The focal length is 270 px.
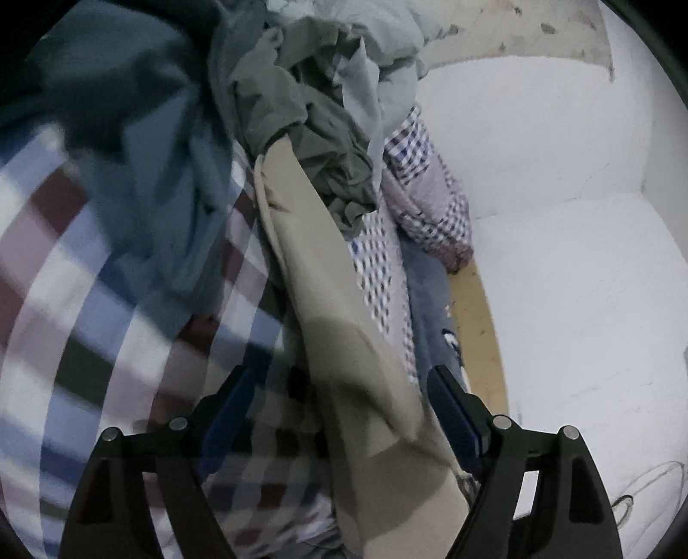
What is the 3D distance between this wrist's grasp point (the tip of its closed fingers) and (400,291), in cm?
83.5

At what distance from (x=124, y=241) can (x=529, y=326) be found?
1.492 metres

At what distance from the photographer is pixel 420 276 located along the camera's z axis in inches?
44.35

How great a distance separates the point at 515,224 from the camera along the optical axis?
140.7cm

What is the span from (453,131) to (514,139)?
394mm

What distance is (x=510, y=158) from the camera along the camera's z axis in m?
1.143

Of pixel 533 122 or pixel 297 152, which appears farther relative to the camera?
pixel 533 122

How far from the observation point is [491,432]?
66 millimetres

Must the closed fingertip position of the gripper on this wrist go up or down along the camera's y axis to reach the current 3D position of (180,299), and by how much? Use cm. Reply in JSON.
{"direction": "up", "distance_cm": 3.4}

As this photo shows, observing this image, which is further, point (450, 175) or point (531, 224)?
point (531, 224)

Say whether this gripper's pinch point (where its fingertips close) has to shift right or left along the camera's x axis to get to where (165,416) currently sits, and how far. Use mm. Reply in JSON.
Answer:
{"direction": "left", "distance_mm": 79}

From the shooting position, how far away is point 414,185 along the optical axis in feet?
2.855

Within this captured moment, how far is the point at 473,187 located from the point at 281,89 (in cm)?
154.9

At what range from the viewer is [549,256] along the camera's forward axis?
1204 millimetres

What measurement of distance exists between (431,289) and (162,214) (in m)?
1.116

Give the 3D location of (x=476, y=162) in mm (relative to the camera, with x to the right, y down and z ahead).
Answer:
(782, -766, 1212)

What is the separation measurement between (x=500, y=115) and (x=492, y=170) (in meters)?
0.365

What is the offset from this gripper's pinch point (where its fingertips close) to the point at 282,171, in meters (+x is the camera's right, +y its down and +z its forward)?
(-0.045, -0.135, 0.059)

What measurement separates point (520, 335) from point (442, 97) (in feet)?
4.062

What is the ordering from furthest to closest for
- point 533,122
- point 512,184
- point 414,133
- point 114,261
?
1. point 512,184
2. point 533,122
3. point 414,133
4. point 114,261

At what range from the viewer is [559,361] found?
0.940 metres

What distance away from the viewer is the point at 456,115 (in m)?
0.994

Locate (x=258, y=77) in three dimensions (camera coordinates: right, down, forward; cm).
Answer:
(-6.5, -17.7, 15.0)

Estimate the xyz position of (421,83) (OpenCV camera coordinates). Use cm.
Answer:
(38.0, -98.3, 87.4)

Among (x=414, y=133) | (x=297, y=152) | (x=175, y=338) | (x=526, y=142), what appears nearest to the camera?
(x=175, y=338)

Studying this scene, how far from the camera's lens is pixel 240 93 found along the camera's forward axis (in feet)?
0.482
